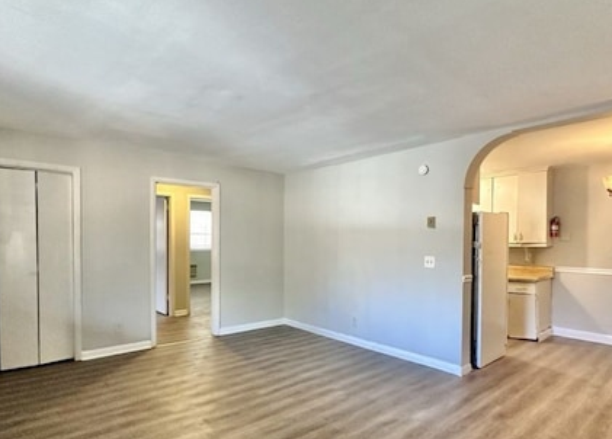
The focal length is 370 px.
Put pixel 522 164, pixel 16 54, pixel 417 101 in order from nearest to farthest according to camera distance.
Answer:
1. pixel 16 54
2. pixel 417 101
3. pixel 522 164

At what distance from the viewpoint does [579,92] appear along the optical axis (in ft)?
8.04

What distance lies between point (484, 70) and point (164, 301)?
21.1 feet

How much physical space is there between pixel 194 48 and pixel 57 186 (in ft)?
10.2

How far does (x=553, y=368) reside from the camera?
381cm

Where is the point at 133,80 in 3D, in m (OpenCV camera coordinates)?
(-1.15, -0.93, 2.68)

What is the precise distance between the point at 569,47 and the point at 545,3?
1.60 feet

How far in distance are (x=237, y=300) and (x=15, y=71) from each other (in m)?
3.85

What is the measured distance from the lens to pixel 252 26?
1.91 metres

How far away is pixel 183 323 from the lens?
6.21 meters

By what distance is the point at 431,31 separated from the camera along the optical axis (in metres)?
1.85

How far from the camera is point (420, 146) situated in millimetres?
4153

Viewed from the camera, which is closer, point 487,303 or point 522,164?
point 487,303

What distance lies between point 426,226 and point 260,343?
2.66m

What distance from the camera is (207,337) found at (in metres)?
5.31

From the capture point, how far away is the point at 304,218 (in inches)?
231

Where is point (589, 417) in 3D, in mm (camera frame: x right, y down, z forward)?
(2255, 1576, 2719)

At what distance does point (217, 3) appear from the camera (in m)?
1.73

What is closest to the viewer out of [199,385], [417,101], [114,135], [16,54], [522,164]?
[16,54]

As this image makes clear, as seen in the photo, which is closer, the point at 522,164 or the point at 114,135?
the point at 114,135

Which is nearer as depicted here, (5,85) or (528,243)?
(5,85)

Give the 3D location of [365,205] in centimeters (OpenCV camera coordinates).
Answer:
(81, -17, 485)

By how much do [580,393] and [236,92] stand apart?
3948 mm
